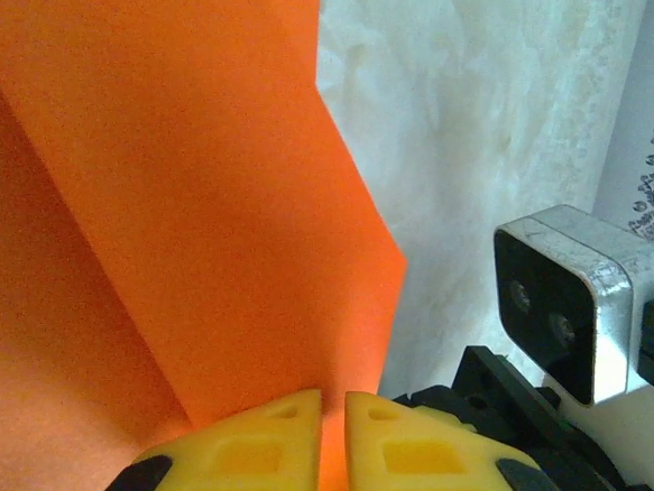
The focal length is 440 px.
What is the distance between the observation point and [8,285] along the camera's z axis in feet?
0.203

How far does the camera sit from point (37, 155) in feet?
0.199

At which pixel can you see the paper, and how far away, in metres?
(203, 203), 0.076 metres

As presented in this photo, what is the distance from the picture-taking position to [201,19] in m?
0.071

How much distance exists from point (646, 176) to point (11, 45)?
2.169 feet

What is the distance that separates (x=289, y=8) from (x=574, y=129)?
1.065 ft

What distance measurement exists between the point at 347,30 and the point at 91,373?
92 mm

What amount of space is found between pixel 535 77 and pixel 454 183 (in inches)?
3.96

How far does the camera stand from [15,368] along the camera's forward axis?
6.5 cm

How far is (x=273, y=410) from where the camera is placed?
8.0 cm

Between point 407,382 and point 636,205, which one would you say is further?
point 636,205

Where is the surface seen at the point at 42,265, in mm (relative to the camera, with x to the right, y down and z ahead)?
(-42, 3, 64)

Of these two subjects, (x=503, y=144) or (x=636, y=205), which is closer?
(x=503, y=144)

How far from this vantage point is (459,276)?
0.683 feet

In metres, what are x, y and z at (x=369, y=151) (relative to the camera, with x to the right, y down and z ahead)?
(0.012, -0.027, 0.126)

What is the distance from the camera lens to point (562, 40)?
0.256 metres

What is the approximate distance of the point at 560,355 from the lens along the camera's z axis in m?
0.118

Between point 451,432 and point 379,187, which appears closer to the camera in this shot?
point 451,432
